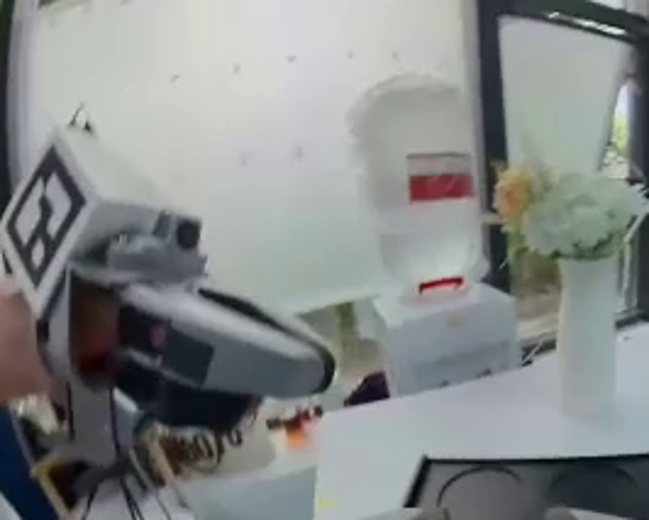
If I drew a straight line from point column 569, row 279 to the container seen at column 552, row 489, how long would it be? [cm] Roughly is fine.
I get 28 cm.
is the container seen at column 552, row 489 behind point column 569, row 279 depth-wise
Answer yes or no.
no
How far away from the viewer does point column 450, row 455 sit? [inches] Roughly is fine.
It's 17 in away.
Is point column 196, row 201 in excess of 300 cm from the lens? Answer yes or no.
no
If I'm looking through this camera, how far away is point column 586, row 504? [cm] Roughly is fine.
About 20 cm.
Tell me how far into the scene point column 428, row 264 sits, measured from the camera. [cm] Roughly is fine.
I'd say 81 cm.
